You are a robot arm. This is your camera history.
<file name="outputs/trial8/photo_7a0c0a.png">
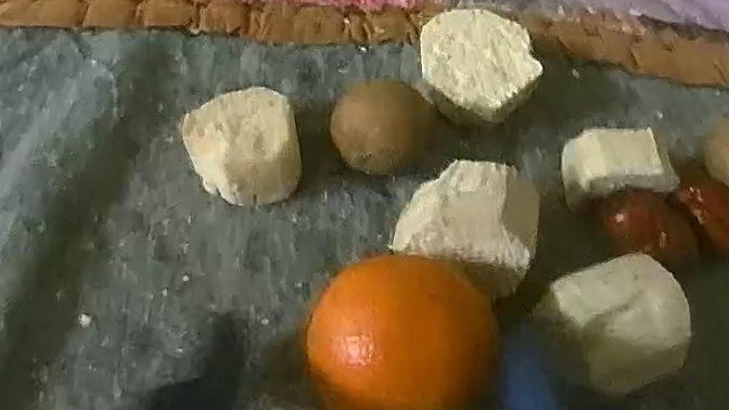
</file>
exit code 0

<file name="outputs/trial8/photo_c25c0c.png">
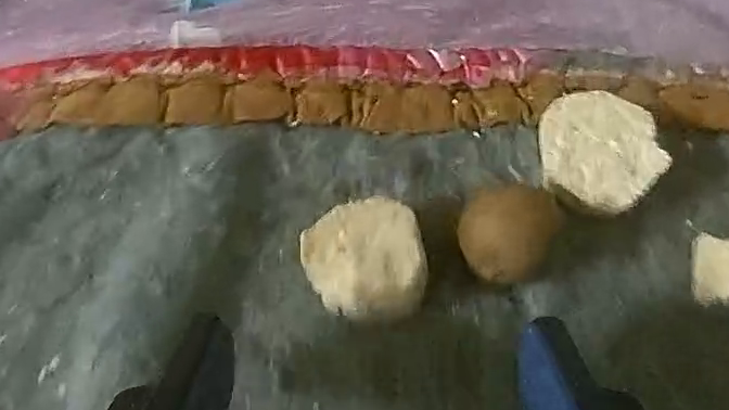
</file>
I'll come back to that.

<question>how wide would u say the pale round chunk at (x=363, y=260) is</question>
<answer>Approximately 2.4 cm.</answer>
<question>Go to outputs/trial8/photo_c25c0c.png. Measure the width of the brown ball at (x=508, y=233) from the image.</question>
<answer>Approximately 2.0 cm.</answer>
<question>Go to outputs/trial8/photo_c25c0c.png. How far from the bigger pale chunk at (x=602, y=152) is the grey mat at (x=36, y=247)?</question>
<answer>Approximately 13.1 cm.</answer>
